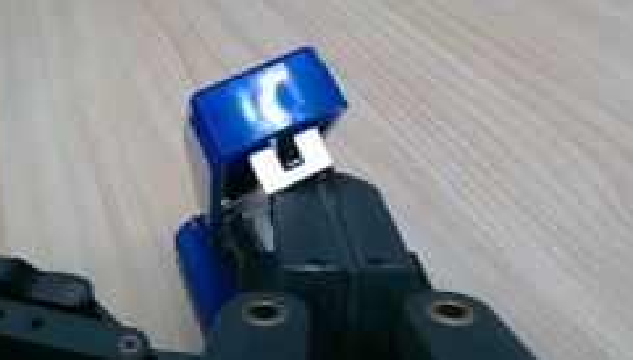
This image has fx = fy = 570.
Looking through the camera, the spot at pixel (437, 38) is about 306 millimeters away.
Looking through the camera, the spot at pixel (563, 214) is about 215 millimeters away.
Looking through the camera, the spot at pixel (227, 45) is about 324 millimeters away.
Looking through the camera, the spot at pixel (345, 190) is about 113 millimeters away.
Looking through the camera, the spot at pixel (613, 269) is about 197 millimeters away.
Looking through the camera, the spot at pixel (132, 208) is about 240 millimeters away.
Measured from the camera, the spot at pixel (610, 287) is 192 millimeters away.
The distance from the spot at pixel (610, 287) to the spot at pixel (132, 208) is 182 millimeters.
